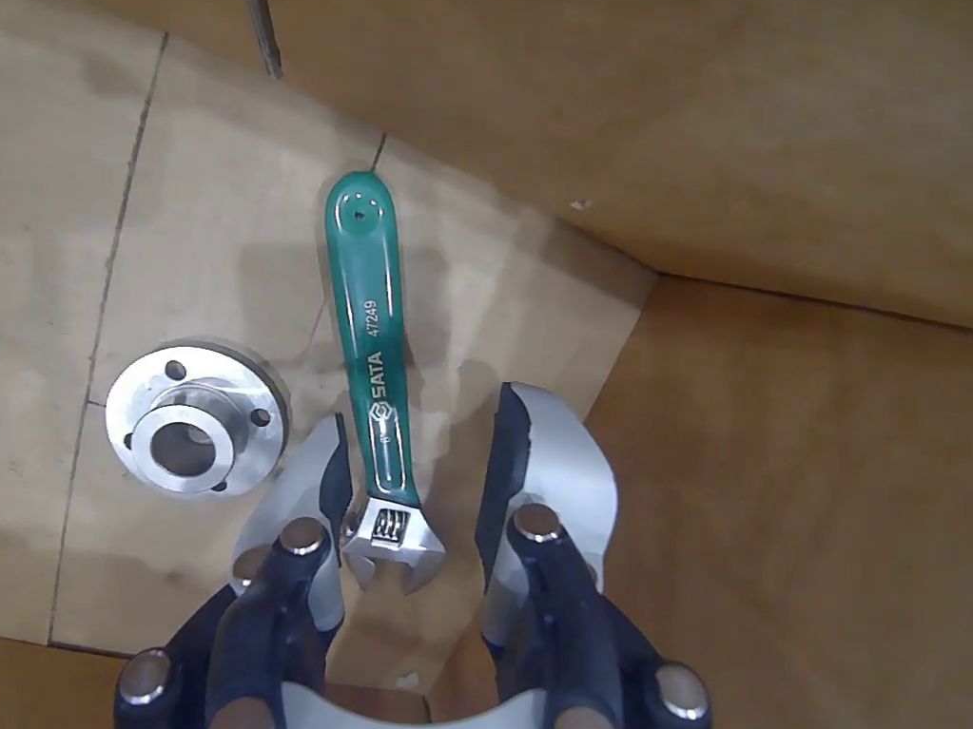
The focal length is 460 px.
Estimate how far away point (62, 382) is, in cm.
14.2
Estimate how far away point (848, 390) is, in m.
0.10
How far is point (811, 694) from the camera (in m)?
0.09
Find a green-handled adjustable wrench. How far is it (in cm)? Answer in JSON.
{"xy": [362, 238], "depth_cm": 13.2}
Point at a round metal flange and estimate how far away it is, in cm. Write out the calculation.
Position in the image: (198, 422)
Edge pixels: (106, 419), (288, 419)
Span in pixels = 288 - 106 = 182 px
Actual span: about 5.7 cm
Distance = focal length * actual span / span in pixels = 460 * 5.7 / 182 = 14.4 cm
